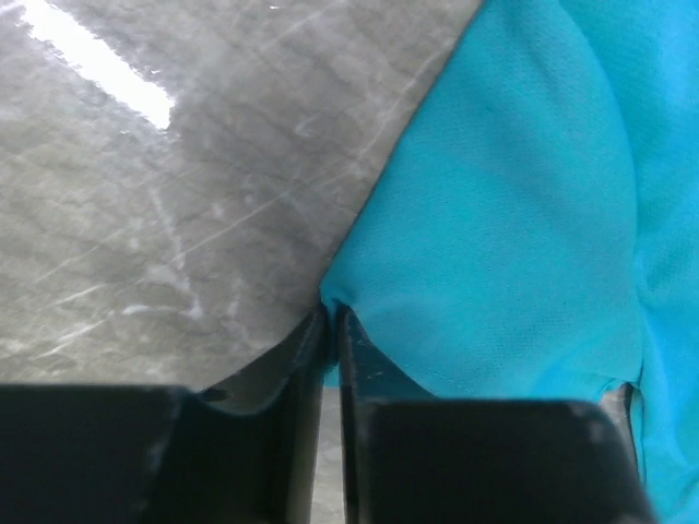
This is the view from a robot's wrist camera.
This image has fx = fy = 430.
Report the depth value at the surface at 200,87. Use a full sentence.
Along the camera's viewing axis, the surface at 200,87 is 10.9 centimetres out.
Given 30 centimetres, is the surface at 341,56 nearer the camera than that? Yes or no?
yes
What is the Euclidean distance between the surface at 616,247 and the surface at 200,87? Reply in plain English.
Straight-line distance, the surface at 616,247 to the surface at 200,87: 14.0 centimetres.
